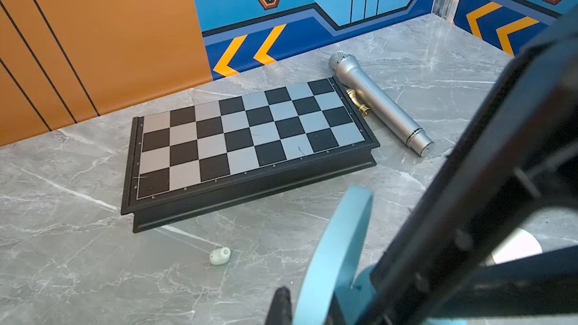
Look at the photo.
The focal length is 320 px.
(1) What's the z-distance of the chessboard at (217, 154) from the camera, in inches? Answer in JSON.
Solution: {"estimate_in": 16.0}
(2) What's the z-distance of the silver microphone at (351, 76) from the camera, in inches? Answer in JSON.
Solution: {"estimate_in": 20.9}
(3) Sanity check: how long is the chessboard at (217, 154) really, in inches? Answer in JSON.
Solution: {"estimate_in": 12.4}
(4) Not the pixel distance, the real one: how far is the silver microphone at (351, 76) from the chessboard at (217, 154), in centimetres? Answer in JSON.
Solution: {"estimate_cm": 25.4}
